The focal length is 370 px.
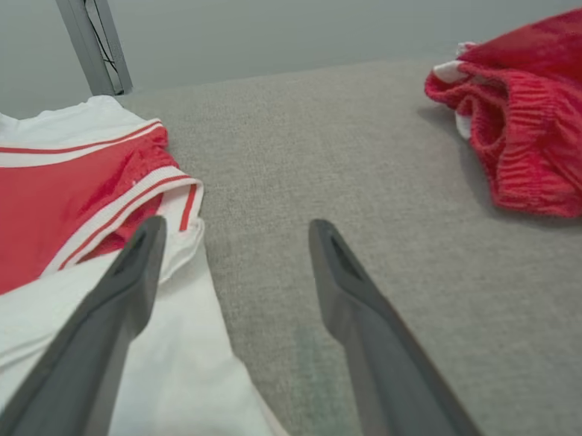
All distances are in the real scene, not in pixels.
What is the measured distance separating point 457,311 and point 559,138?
0.278ft

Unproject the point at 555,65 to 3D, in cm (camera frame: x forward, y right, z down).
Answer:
(16.9, 11.3, -6.6)

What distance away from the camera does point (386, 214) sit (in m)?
0.18

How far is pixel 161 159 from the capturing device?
0.19 meters

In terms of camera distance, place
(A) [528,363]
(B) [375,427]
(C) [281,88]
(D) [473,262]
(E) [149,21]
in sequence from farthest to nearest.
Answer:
(E) [149,21] > (C) [281,88] > (D) [473,262] > (A) [528,363] > (B) [375,427]

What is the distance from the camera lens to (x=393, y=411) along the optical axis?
0.07 meters

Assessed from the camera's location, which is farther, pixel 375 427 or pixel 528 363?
pixel 528 363

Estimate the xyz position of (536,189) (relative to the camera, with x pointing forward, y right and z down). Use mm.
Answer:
(167, 103, -12)

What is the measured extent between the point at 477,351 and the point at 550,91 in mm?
113

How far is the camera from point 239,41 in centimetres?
56.4

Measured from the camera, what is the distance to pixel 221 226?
0.563 feet

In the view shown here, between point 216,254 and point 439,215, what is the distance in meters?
0.10

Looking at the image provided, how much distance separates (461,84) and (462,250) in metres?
0.12

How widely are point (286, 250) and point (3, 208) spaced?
146 millimetres

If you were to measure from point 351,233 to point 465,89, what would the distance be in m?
0.12

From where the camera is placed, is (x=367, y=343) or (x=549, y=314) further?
(x=549, y=314)

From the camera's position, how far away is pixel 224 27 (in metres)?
0.55

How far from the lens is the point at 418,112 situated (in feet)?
0.84

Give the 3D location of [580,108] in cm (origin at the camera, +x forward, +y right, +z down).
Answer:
(16.1, 11.8, -4.5)

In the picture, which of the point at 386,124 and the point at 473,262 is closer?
the point at 473,262

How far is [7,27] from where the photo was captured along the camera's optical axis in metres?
0.47

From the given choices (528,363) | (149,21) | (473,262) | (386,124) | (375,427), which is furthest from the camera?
(149,21)

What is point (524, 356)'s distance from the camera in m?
0.13
